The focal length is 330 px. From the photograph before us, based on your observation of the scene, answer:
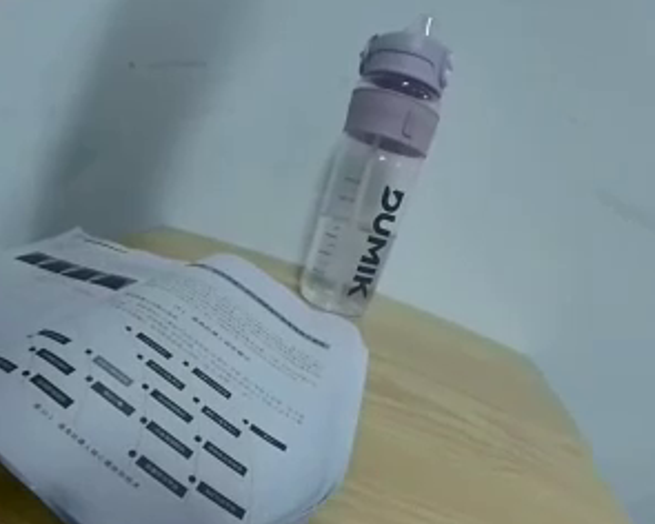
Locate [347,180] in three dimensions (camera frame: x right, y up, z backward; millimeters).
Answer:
(20, 80, -350)

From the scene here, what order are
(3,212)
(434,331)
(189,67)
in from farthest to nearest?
(3,212) > (189,67) > (434,331)

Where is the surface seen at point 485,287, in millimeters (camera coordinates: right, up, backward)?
(223, -27, -483)

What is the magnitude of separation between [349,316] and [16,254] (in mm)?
350

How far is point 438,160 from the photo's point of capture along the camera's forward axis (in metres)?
0.466

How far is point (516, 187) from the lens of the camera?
45.8 cm

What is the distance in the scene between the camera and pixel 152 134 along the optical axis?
0.520 m

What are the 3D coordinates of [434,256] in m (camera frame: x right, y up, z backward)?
(0.148, 0.011, -0.488)

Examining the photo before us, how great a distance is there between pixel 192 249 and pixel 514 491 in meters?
0.453

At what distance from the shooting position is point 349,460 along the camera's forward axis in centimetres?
17.1

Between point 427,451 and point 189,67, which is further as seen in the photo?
point 189,67

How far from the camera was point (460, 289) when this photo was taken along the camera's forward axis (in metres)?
0.489

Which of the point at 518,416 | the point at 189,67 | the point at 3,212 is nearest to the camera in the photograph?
the point at 518,416

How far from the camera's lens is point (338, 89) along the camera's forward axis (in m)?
0.476

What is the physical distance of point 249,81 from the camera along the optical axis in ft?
1.598

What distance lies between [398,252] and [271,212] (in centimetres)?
19.1

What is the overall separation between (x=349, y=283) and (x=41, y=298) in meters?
0.280

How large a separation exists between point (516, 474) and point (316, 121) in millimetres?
465

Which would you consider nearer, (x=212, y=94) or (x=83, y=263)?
(x=83, y=263)

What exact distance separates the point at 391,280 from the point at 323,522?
39.8cm

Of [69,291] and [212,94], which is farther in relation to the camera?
[212,94]

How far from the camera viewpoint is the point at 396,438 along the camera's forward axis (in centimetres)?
20.5

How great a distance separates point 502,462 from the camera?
0.217m
